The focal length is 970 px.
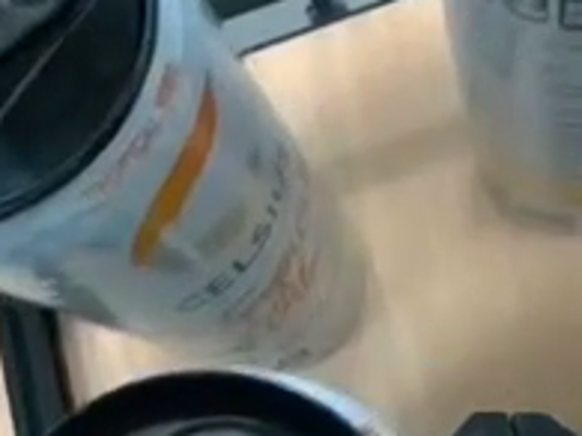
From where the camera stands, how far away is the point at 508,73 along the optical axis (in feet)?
0.560

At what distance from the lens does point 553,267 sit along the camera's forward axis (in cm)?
25.6

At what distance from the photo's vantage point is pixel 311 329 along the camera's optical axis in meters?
0.236

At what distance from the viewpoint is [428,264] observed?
0.870 feet

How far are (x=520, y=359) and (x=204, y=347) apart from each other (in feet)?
0.299

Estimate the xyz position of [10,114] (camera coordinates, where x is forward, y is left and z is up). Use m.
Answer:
(0.128, 0.034, 0.013)

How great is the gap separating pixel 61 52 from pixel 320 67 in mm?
170

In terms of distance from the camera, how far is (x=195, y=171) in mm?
143

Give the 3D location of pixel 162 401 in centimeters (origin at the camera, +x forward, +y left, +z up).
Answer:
(11.6, 1.5, -2.2)

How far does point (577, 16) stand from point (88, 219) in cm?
7.5

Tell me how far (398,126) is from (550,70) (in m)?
0.120

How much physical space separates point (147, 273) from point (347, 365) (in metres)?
0.122

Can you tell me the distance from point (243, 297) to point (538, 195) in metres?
0.085

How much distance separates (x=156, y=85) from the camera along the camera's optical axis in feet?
0.416

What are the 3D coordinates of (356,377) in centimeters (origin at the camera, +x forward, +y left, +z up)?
(26.3, -1.9, -4.4)

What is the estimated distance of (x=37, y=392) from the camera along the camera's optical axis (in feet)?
1.419

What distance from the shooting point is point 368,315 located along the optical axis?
0.875 feet

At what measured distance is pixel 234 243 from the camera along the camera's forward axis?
0.547 ft
